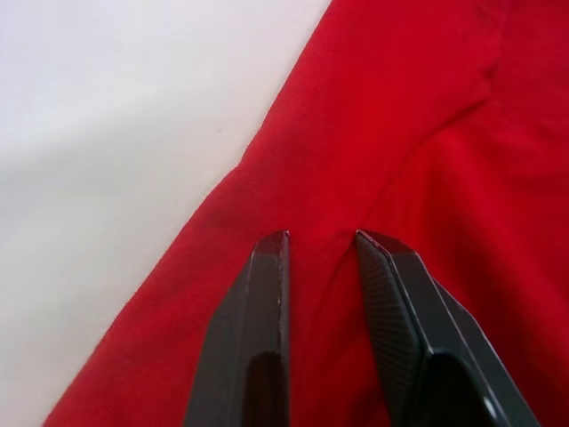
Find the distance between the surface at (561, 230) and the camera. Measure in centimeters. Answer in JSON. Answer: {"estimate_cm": 9.7}
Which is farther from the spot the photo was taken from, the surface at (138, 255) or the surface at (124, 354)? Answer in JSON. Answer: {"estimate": "surface at (138, 255)"}
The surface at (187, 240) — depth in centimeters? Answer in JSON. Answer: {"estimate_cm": 9.5}
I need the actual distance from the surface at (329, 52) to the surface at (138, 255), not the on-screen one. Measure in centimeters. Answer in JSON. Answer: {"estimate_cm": 9.3}
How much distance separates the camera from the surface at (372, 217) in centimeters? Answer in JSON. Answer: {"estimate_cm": 10.2}
